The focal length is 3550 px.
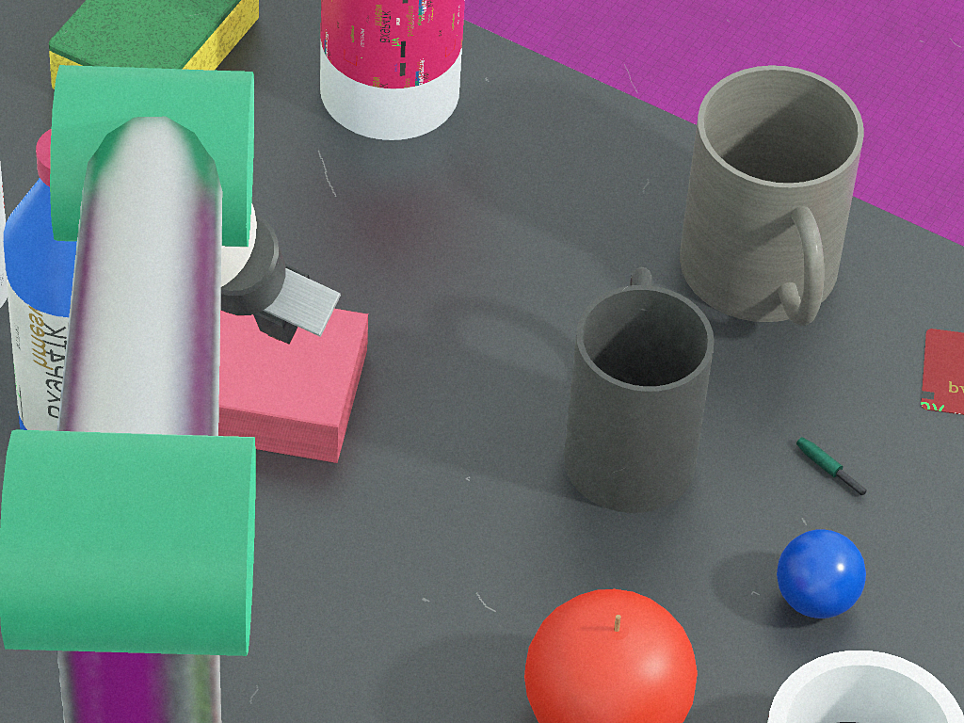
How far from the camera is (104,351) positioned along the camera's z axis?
1.127 meters

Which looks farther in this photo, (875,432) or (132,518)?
(875,432)

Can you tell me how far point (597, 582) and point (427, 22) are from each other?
31.8 cm

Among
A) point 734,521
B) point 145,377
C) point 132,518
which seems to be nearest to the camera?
point 132,518

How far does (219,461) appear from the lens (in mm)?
1043

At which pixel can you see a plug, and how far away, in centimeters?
(827, 463), 177.2 centimeters

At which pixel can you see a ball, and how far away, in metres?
[821,573], 1.690 metres

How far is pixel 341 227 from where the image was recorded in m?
1.866

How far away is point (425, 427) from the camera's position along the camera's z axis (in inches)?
70.24

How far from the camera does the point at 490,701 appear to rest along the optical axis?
168.1cm

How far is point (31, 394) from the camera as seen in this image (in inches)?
67.85

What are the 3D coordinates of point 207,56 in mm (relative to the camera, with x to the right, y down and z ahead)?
(-148, -165, 1915)

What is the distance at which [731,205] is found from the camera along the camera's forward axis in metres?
1.779

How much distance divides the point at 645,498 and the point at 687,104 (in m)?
1.337

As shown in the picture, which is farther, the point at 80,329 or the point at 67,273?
the point at 67,273

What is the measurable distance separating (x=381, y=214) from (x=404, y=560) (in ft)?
0.741

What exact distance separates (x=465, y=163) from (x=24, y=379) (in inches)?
11.86

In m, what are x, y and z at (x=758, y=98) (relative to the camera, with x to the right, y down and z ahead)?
(0.142, -0.135, 1.824)

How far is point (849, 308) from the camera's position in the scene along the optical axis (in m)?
1.847
